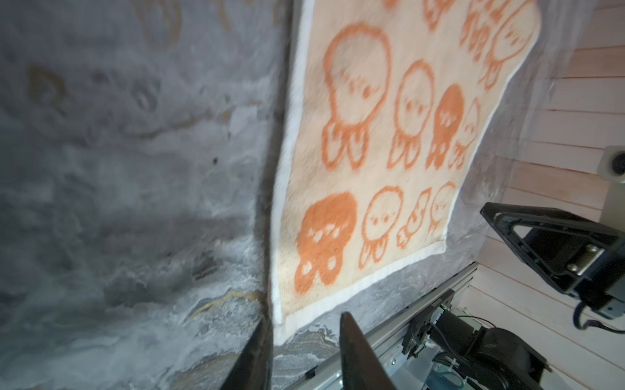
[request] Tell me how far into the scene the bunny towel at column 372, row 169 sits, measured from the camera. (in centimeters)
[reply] 14.3 centimeters
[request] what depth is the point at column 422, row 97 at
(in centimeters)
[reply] 15.1 centimeters
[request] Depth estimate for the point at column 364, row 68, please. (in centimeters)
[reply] 11.1 centimeters
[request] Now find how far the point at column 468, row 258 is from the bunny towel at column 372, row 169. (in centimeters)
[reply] 51.3 centimeters
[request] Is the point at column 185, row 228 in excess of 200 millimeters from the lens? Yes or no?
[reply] no
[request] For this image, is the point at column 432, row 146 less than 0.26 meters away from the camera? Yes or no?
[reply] yes
